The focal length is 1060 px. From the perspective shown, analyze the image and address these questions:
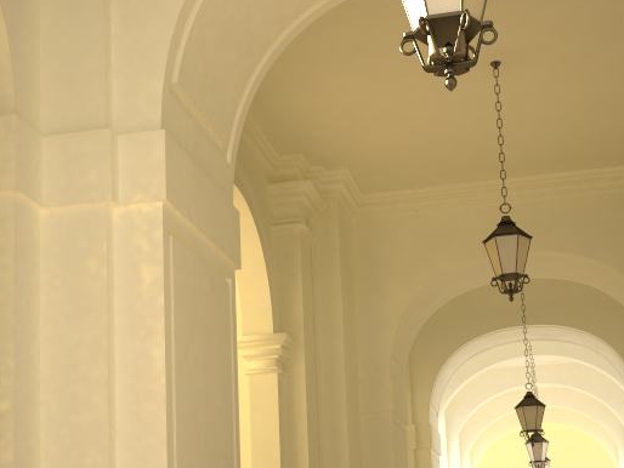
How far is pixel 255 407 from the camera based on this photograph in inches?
487

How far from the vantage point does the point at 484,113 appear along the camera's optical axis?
12.6 meters

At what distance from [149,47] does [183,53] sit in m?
0.25

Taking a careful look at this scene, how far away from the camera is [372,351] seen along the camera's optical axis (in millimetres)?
14445

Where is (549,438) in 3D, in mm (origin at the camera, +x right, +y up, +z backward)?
(8969, -7655, -39268)

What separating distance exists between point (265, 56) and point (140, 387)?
290 cm

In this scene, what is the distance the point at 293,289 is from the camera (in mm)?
13082

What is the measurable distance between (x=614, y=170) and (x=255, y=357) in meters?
5.47

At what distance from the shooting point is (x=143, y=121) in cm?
643

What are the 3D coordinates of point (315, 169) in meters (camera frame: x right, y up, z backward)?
(0.04, 0.80, -13.89)

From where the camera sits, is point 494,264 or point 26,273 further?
point 494,264

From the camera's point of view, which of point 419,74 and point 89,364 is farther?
point 419,74

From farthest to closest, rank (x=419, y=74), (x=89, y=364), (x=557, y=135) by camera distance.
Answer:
(x=557, y=135)
(x=419, y=74)
(x=89, y=364)

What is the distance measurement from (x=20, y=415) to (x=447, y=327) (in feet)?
45.3

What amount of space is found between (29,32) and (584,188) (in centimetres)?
947

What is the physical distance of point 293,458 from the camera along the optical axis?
1244cm

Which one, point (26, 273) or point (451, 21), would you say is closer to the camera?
point (451, 21)

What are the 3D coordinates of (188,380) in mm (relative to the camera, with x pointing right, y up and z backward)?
(-734, -866, -6296)

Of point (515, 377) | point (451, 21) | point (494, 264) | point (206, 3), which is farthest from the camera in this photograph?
point (515, 377)

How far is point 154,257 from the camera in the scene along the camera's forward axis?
6.16 metres

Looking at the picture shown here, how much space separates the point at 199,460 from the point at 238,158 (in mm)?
6086

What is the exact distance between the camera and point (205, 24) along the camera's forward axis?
22.7 feet

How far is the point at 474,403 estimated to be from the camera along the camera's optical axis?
89.7 ft
